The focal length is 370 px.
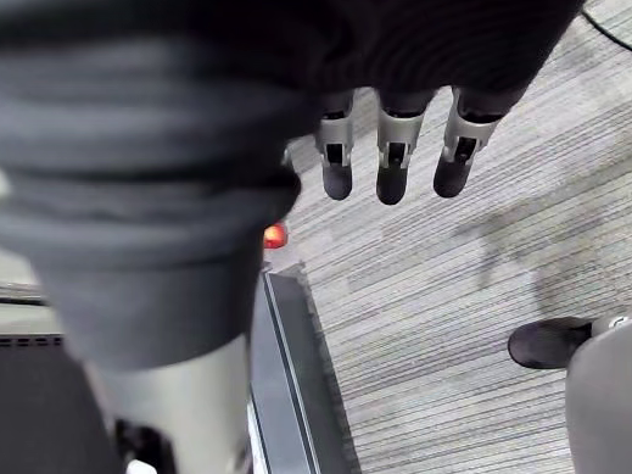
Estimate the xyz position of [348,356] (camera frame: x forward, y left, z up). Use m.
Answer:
(0.628, -0.058, -0.208)

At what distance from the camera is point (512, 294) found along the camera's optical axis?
537 mm

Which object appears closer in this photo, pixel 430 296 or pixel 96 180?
pixel 96 180

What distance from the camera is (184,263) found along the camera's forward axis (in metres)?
0.059

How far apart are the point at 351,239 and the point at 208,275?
0.610 meters

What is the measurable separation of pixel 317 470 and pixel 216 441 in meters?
0.523

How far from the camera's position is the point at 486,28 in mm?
70

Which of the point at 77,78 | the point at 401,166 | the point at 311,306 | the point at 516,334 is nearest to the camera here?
the point at 77,78

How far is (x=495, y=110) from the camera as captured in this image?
107mm

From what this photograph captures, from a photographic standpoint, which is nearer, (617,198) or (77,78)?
(77,78)

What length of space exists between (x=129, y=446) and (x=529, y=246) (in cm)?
58.8

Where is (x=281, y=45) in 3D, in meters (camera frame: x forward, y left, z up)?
(0.055, 0.005, 0.027)

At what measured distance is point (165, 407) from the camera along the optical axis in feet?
0.230

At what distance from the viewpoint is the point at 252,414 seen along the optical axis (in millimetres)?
525

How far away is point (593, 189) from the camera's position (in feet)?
1.694

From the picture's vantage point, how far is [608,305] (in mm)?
484

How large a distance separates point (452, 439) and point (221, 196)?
0.614 meters

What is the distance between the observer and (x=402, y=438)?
567 millimetres

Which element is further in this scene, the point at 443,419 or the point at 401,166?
the point at 443,419

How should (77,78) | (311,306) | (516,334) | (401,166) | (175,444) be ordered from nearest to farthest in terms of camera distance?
(77,78), (175,444), (401,166), (516,334), (311,306)

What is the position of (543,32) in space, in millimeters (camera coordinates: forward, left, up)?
(73, -45, 40)
